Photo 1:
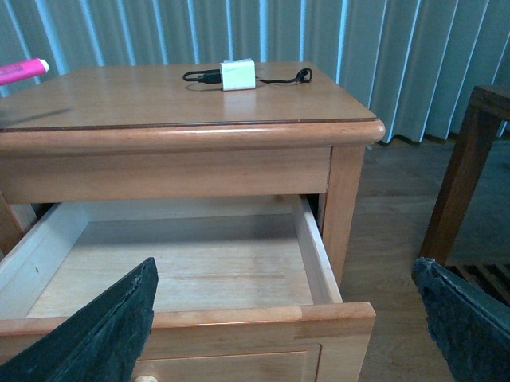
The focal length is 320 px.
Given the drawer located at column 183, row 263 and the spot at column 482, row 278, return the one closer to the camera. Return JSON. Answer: {"answer": "drawer located at column 183, row 263"}
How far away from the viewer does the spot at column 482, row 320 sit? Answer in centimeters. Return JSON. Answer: {"answer_cm": 7.4}
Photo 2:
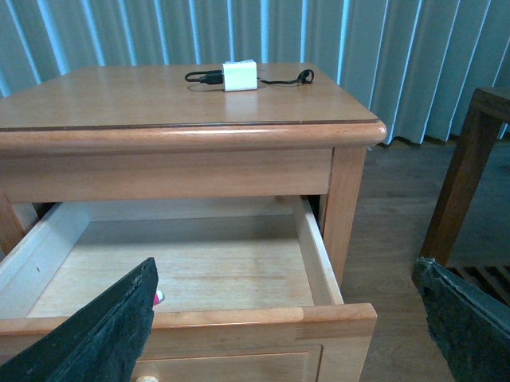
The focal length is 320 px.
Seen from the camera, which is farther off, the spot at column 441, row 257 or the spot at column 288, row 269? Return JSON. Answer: {"answer": "spot at column 441, row 257"}
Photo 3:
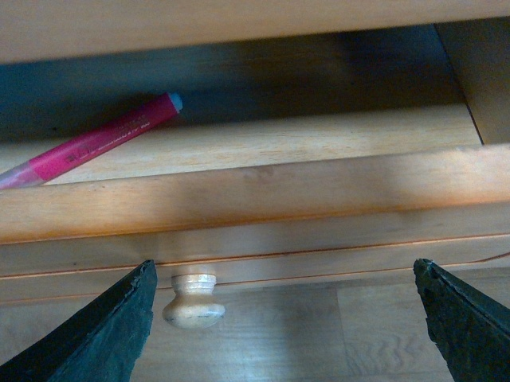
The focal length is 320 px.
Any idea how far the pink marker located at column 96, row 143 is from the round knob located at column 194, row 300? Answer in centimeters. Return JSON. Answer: {"answer_cm": 12.8}
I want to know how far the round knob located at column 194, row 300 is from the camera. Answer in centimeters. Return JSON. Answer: {"answer_cm": 11.1}
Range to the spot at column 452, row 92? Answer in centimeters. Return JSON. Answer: {"answer_cm": 20.0}
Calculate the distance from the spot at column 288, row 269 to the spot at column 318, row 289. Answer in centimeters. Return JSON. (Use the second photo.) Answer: {"answer_cm": 7.6}
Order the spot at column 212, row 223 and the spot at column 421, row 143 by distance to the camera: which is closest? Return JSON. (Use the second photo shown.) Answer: {"answer": "spot at column 212, row 223"}
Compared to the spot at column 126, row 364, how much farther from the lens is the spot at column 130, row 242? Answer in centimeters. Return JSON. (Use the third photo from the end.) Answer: {"answer_cm": 39.5}
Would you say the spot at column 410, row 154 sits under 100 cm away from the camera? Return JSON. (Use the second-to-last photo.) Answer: {"answer": false}
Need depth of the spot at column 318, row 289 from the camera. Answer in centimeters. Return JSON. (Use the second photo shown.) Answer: {"answer_cm": 34.6}
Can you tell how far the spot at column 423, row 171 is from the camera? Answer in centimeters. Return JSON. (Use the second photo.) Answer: {"answer_cm": 131.8}
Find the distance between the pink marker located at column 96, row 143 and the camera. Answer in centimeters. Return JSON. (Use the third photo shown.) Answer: {"answer_cm": 19.0}
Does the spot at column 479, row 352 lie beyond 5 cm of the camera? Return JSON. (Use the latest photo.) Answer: {"answer": true}
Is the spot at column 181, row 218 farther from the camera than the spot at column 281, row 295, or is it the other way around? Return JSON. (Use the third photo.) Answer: {"answer": "spot at column 281, row 295"}
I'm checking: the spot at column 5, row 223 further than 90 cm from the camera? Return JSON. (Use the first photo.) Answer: {"answer": false}
